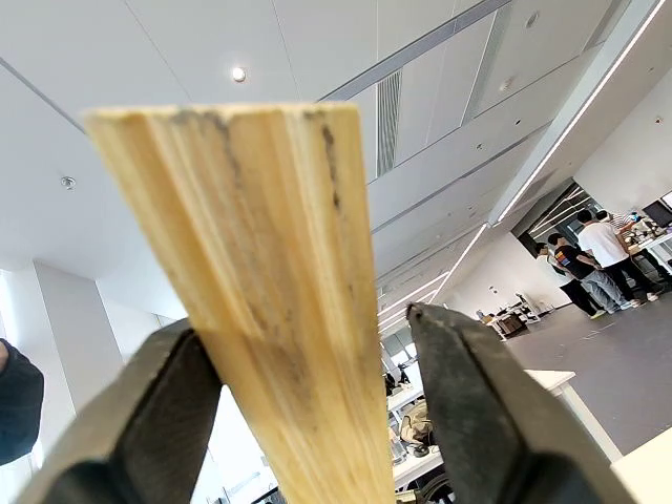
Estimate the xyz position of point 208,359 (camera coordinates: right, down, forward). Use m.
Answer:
(-0.029, 0.019, 0.076)

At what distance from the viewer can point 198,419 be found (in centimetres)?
7.2

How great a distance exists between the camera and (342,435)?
0.09m

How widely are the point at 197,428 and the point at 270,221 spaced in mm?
49

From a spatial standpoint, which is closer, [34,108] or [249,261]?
[249,261]

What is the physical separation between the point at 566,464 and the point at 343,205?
5.5cm

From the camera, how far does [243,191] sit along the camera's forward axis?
0.197 ft

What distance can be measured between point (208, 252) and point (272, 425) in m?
0.05

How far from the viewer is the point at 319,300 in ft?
0.23

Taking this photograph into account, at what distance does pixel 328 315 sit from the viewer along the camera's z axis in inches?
2.80

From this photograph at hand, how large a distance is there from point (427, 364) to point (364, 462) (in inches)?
1.44

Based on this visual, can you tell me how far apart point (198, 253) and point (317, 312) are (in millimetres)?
27

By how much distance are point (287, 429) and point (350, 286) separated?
0.142 ft

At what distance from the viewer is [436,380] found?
77mm

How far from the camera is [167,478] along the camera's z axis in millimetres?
62

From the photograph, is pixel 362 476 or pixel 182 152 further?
pixel 362 476

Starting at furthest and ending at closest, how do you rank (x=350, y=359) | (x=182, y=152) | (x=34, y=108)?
(x=34, y=108) → (x=350, y=359) → (x=182, y=152)

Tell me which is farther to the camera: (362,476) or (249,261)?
(362,476)

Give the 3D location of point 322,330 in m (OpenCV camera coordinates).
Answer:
(-0.002, 0.011, 0.072)

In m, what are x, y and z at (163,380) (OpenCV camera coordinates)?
(-0.032, 0.019, 0.062)

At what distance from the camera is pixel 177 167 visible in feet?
0.19

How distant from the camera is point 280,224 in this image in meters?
0.06

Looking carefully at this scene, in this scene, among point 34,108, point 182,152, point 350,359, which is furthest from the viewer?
point 34,108
